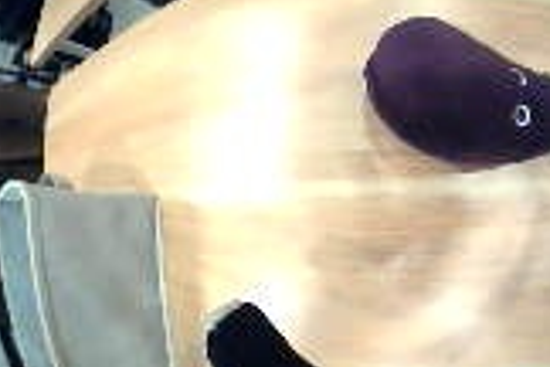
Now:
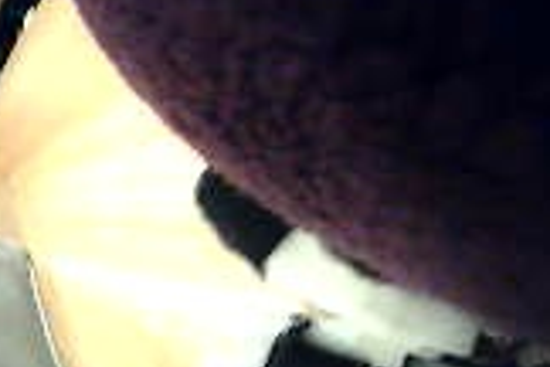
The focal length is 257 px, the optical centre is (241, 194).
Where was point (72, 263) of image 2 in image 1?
[232, 188]
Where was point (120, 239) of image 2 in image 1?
[293, 165]
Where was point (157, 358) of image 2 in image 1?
[307, 229]
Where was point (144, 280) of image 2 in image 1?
[309, 183]
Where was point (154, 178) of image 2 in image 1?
[324, 135]
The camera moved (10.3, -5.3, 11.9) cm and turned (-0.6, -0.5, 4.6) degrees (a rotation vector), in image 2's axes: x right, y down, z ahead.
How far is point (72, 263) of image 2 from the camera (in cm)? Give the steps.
Match in image 1: (232, 188)
Lens distortion: too large to triangulate
Estimated depth ≈ 14.6 cm
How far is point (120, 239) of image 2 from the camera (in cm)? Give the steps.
Match in image 1: (293, 165)
Lens distortion: too large to triangulate
Estimated depth ≈ 11.1 cm
